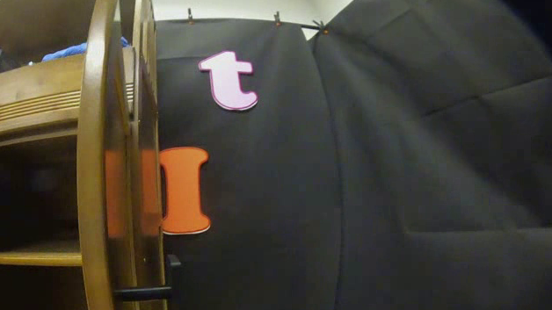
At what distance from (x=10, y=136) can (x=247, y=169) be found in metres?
0.77

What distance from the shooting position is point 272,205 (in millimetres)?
989

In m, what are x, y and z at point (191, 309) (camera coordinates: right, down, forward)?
(-0.263, 0.596, 0.790)

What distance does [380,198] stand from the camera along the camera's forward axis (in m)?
0.96

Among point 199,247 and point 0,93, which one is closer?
point 0,93

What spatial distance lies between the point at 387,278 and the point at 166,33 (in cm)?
140.2

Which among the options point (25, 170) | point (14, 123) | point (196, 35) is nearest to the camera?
point (14, 123)

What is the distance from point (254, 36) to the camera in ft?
4.09

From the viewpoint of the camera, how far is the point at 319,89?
1.23m

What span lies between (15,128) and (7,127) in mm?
18

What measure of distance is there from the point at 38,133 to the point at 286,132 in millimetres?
873

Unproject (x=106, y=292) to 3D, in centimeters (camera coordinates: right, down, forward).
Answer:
(-7.3, 6.9, 9.4)

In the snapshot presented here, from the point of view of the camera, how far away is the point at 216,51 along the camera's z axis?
1145 millimetres

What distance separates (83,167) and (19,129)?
368 mm

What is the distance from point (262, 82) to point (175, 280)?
1.11 metres

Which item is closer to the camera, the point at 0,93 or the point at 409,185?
the point at 0,93

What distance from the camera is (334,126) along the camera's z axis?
3.888ft

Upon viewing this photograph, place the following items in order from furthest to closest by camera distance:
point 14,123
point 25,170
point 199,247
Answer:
point 199,247 > point 25,170 > point 14,123

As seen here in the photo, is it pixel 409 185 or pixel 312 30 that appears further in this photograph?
pixel 312 30

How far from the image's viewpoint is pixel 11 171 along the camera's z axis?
0.43m

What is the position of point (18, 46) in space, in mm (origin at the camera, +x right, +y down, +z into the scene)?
(-701, -462, 535)

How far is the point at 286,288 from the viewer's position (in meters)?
0.91

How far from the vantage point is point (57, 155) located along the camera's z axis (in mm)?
459
